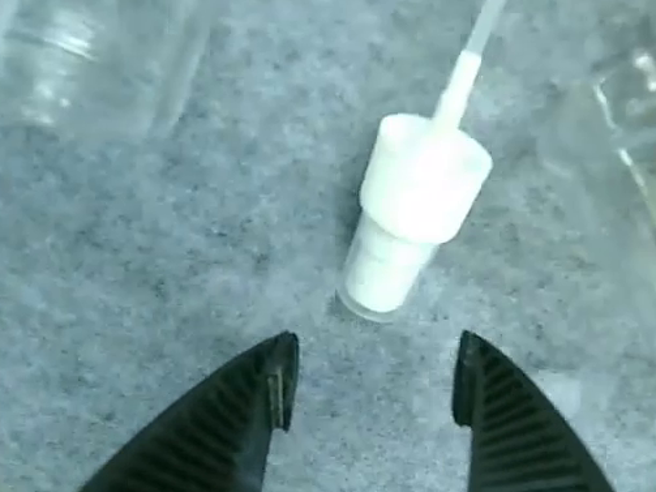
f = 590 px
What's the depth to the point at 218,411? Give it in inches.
Close to 4.1 in.
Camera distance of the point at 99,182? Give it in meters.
Its depth is about 0.134 m.
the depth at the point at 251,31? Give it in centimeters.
The depth is 11.6 cm.
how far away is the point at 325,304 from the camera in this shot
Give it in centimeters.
That's 14.7 cm.
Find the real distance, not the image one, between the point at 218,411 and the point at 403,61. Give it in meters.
Around 0.075 m, point to point.
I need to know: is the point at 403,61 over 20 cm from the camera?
nope
